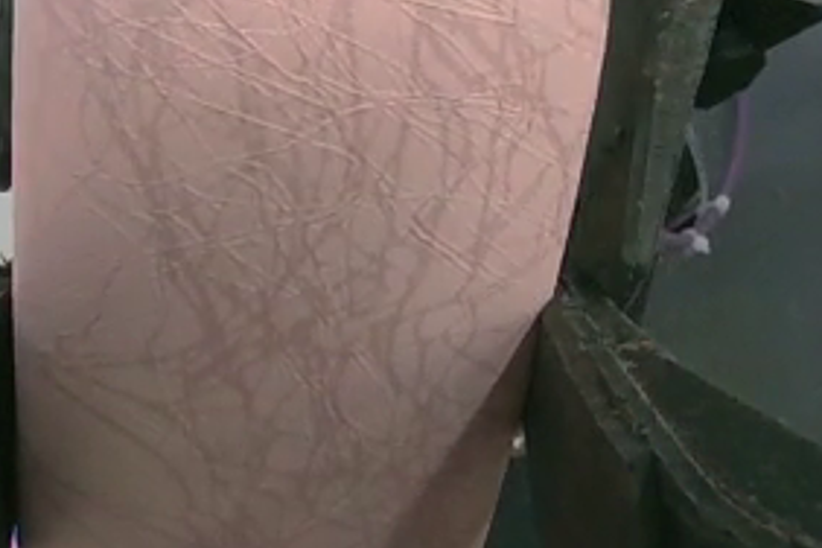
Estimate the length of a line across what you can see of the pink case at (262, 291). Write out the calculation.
Physical span: about 5.7 cm
Opposite edges: (16, 291), (549, 291)
Span in the image = 549 - 16 = 533 px
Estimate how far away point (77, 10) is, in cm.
10.5
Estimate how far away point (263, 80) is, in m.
0.105
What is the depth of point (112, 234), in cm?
11.0
